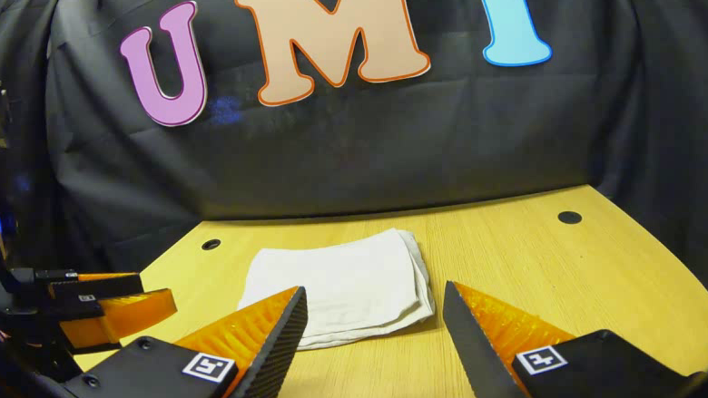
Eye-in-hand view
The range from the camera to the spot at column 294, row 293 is 14.6 cm.
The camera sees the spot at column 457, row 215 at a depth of 64.5 cm.
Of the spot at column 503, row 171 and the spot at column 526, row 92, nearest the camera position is the spot at column 526, row 92.
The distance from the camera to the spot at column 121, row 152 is 63.5 cm.
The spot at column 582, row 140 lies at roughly 50.9 cm from the camera.
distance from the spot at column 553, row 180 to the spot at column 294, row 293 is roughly 66.3 cm
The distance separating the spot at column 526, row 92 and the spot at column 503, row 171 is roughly 20.1 cm.
